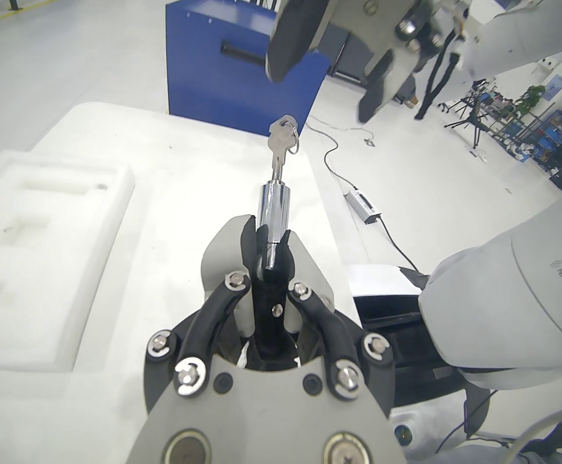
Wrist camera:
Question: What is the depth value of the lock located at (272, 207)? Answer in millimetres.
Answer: 122 mm

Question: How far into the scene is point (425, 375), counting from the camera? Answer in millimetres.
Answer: 582 mm

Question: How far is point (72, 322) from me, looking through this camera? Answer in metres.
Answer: 0.212 m

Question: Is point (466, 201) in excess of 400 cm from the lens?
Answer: no

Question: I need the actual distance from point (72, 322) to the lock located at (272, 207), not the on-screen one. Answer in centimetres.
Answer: 25.6 cm

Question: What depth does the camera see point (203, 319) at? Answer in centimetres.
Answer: 7.4 cm

